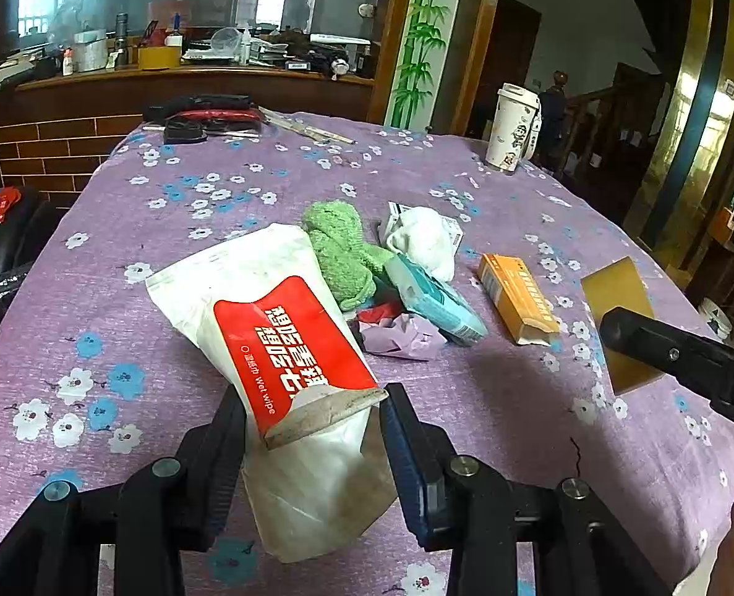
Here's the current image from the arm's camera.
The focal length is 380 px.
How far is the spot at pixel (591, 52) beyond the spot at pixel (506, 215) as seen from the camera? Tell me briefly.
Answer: Looks like 301.7cm.
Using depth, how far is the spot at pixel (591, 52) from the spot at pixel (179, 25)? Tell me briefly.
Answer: The distance is about 513.5cm.
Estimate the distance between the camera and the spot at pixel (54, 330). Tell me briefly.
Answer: Somewhere near 18.9cm.
